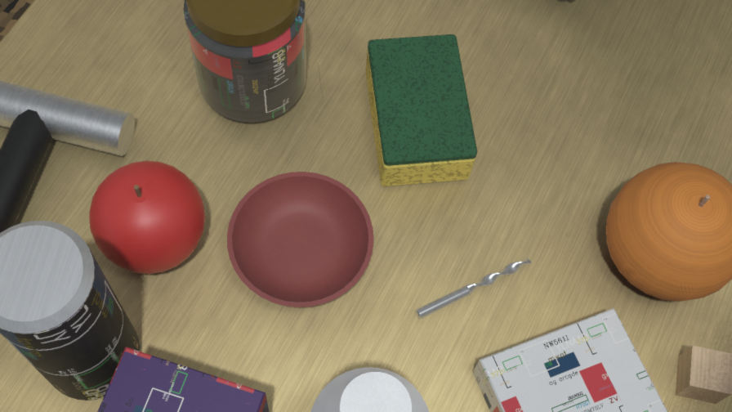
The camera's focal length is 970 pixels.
* **depth to the block at pixel column 704, row 374:** 53.5 cm
* **direct distance the sponge at pixel column 419, row 110–the bowl at pixel column 300, row 239:** 10.5 cm
* **depth margin the sponge at pixel column 419, row 110 over the can at pixel column 61, row 309:** 16.4 cm
* **the bowl at pixel column 300, row 239 camera depth:** 57.7 cm
* **distance from the can at pixel column 61, row 309 to the block at pixel column 704, row 374:** 34.3 cm
* **depth of the spot at pixel column 678, row 114:** 63.1 cm
* **depth of the spot at pixel column 76, row 140:** 58.3 cm
* **distance from the spot at pixel column 278, row 339 to the spot at pixel column 548, row 316:** 15.8 cm
